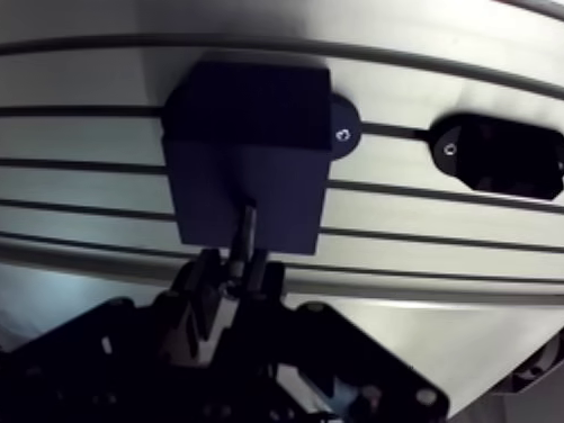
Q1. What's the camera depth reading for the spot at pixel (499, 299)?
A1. 38.0 cm

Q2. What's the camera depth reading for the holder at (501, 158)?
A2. 22.8 cm

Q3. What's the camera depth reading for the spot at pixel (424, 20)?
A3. 19.7 cm

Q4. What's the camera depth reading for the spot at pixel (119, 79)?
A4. 23.7 cm

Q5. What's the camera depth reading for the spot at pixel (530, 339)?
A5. 42.7 cm

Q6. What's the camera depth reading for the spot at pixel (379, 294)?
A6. 38.2 cm

